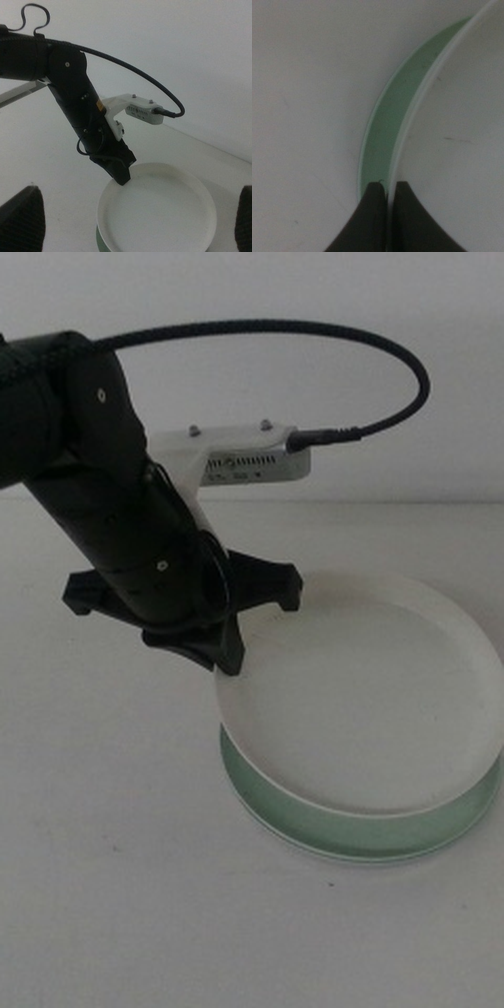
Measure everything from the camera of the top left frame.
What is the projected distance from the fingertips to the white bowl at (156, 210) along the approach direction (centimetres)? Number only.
34.2
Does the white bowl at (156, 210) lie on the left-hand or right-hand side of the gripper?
right
